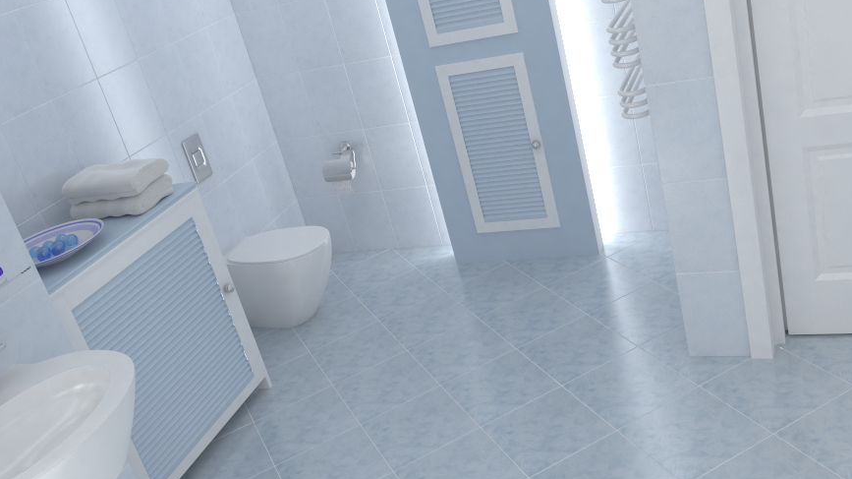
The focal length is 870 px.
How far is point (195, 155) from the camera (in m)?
3.887
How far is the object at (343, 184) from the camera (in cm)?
432.1
